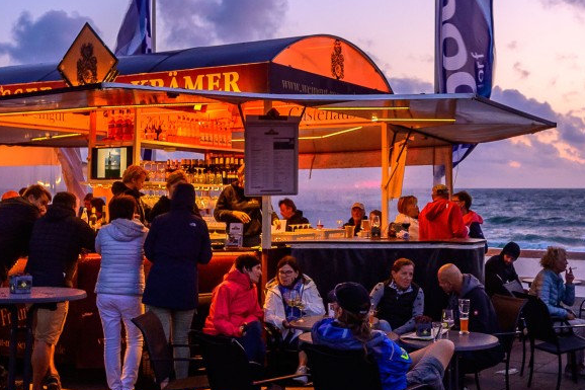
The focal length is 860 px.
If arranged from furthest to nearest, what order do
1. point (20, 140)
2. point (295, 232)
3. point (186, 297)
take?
point (20, 140) > point (295, 232) > point (186, 297)

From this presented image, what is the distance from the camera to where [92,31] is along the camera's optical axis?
34.3ft

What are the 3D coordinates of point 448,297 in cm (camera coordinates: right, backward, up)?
(124, -687, -80)

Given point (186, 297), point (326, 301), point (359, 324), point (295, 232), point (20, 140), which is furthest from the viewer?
point (20, 140)

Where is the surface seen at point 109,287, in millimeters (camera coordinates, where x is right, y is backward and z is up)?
(-1393, -6811, -695)

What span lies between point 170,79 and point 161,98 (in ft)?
10.6

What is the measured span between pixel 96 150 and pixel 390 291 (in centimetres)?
556

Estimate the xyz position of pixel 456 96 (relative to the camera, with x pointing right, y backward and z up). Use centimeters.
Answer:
(154, -800, 92)

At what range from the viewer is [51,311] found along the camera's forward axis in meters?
6.85

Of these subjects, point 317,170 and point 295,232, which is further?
point 317,170

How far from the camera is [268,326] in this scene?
685 centimetres

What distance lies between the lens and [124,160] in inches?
432

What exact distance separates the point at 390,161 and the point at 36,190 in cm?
549

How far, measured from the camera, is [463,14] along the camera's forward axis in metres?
12.4

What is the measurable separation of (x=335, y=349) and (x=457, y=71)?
820 centimetres

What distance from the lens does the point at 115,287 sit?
680cm

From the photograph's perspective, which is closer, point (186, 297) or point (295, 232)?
point (186, 297)

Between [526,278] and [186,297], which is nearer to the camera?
[186,297]

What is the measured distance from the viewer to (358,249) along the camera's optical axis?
8.40 metres

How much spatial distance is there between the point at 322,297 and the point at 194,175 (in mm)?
3211

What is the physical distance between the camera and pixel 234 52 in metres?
11.1

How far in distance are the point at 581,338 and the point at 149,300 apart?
11.7 feet

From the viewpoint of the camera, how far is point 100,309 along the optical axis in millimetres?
6858
